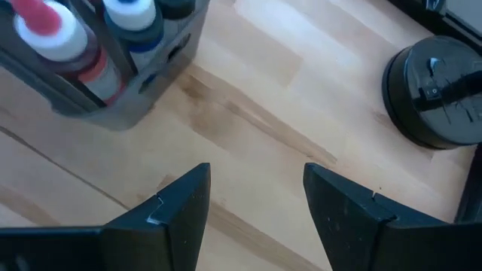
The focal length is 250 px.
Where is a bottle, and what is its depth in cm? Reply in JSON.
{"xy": [50, 30], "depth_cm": 12.5}
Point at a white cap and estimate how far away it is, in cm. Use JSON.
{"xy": [131, 13], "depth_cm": 14.0}
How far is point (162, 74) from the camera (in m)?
0.191
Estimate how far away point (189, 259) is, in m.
0.077
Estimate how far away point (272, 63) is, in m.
0.259
